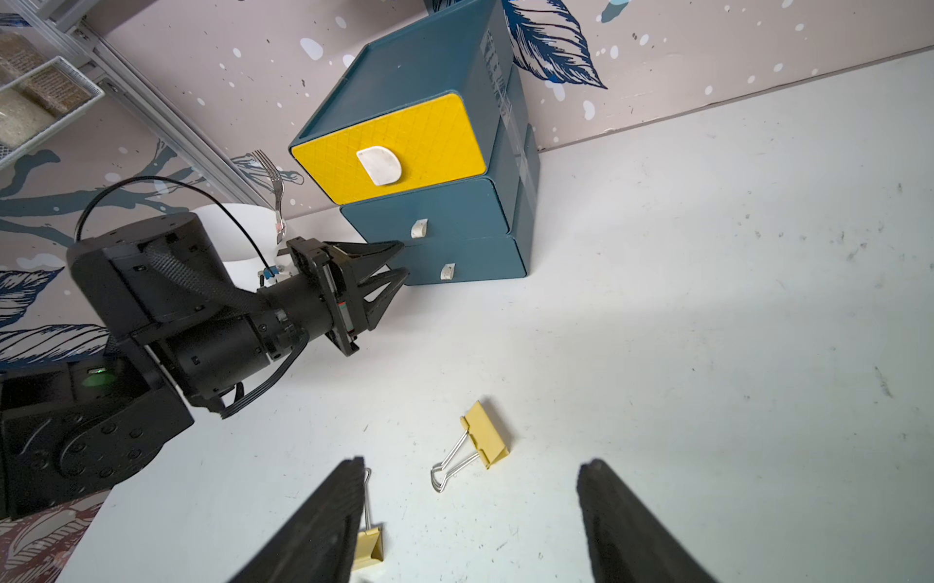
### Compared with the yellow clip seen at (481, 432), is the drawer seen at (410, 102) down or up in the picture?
up

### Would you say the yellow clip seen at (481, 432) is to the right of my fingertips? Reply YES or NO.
YES

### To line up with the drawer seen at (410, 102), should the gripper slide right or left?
left

